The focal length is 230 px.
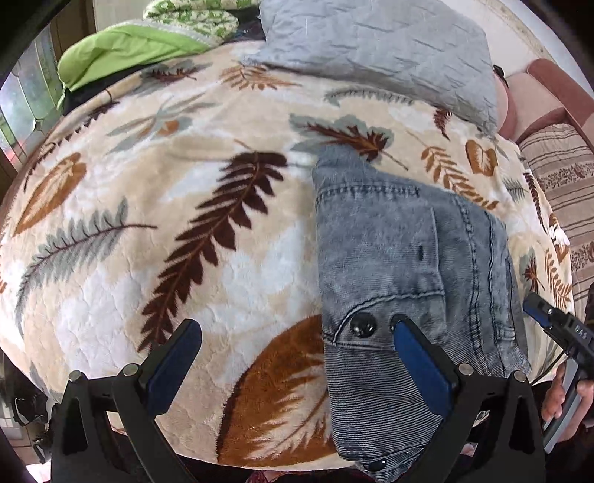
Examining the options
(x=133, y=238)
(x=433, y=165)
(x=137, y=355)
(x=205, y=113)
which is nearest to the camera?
(x=137, y=355)

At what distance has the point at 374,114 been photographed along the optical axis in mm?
302

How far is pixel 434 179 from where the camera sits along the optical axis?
0.840 feet

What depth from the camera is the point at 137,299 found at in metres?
0.139

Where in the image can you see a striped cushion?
[561,178]

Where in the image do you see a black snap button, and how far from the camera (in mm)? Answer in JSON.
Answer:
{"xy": [363, 324], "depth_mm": 122}

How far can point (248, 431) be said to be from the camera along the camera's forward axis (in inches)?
4.78

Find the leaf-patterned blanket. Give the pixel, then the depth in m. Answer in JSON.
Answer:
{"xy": [156, 230], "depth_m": 0.162}

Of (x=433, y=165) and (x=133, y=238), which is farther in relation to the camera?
(x=433, y=165)

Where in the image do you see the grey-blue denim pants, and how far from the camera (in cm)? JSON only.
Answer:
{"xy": [401, 260], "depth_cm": 13.5}

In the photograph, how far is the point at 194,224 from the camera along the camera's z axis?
17.1 centimetres

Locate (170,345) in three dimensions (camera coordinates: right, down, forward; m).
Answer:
(-0.053, 0.038, 0.081)

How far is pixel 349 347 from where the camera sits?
122 mm

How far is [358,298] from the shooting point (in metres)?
0.128

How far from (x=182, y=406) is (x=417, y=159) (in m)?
0.378

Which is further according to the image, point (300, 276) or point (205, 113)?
point (205, 113)

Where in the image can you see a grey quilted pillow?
[379, 48]

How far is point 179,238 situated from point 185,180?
0.061 meters

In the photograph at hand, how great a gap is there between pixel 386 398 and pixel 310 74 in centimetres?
48.8

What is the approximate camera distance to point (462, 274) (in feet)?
0.451

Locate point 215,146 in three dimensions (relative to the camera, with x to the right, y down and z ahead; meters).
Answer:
(-0.085, -0.116, 0.212)

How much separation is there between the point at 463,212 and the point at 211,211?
215mm
